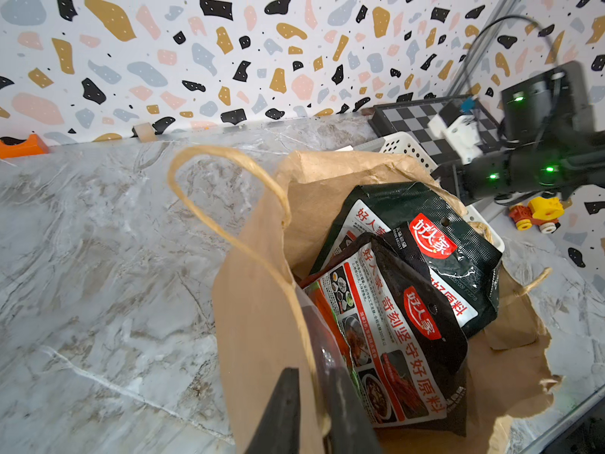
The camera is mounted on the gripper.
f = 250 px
Input: Which one's further back, point (427, 191) or point (461, 426)?
a. point (461, 426) b. point (427, 191)
Output: b. point (427, 191)
Input: How far is point (76, 257) to point (427, 191)?
a. 499 mm b. 273 mm
Output: a. 499 mm
Input: Estimate the camera's range to point (76, 257).
a. 1671 mm b. 407 mm c. 825 mm d. 201 mm
Output: b. 407 mm
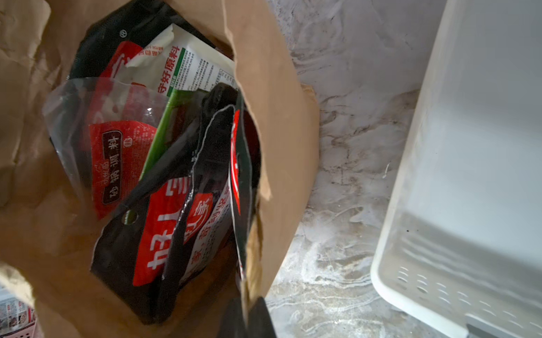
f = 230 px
Input: Which one's further back, point (125, 239) or point (91, 73)?
a. point (125, 239) b. point (91, 73)
Output: b. point (91, 73)
Input: How far is point (485, 337) to point (104, 140)?
a. 466 mm b. 302 mm
Output: b. 302 mm
Input: Estimate the camera's range to point (54, 84).
a. 84 mm b. 329 mm c. 42 mm d. 166 mm
Output: d. 166 mm
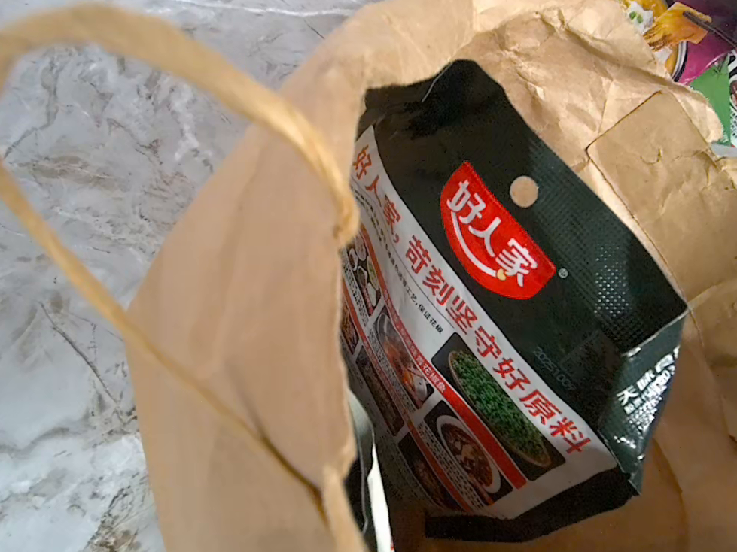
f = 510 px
Input: Which one's further back, point (505, 334) or point (191, 125)?
a. point (191, 125) b. point (505, 334)
Output: a. point (191, 125)
Input: How far is point (505, 334) to point (441, 309)?
a. 14 mm b. 25 mm
Output: b. 25 mm
Input: Estimate the camera's range to point (467, 173).
a. 120 mm b. 82 mm c. 175 mm
Output: c. 175 mm
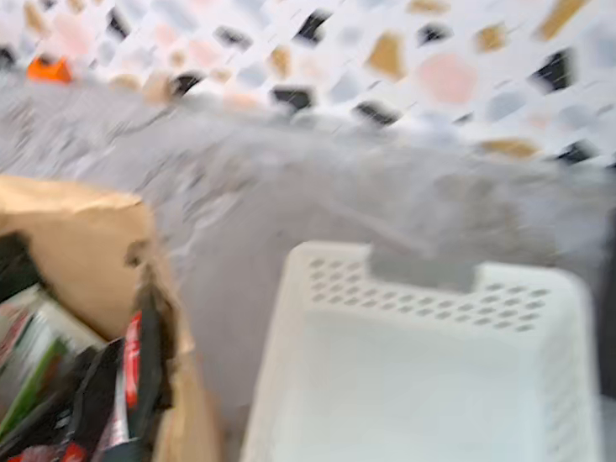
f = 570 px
Input: Which one's further back, point (574, 428) or point (218, 76)?
a. point (218, 76) b. point (574, 428)
Output: a. point (218, 76)
Input: How far is point (608, 0) to point (574, 428)?
a. 323 mm b. 167 mm
Output: a. 323 mm
Input: Estimate the camera's range to point (46, 55).
a. 798 mm b. 1288 mm c. 495 mm
Output: a. 798 mm
